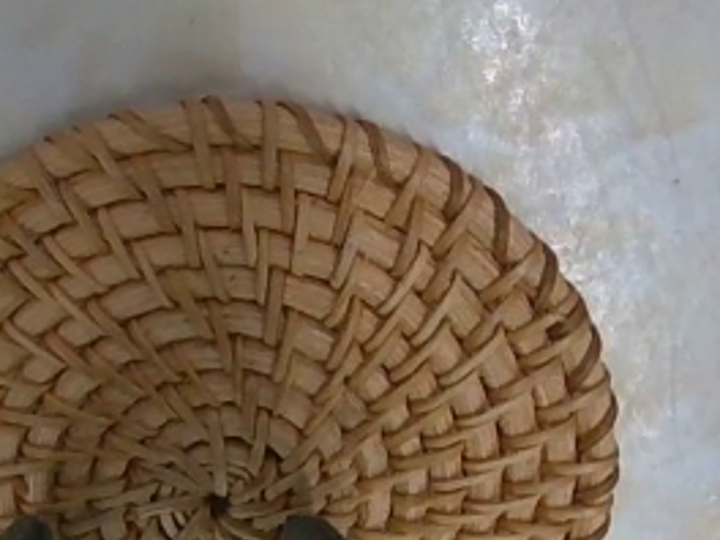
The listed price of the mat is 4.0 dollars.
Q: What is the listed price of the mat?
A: 4.0 dollars
Q: What depth does the camera see the woven coaster located at [227, 301] at in inches?
A: That's 5.4 inches.
Q: distance from camera to the spot at pixel [181, 451] in inches?
A: 5.7 inches, roughly.
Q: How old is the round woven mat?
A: Can't tell from the photo.
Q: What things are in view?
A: A round woven mat, a pale shiny surface and two dark gripper tips.
Q: What's the distance from my viewpoint to the spot at pixel [625, 235] in inches?
A: It's 5.8 inches away.
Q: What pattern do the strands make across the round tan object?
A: The strands are woven in concentric rings crossed by thin strips that fan out from the center.
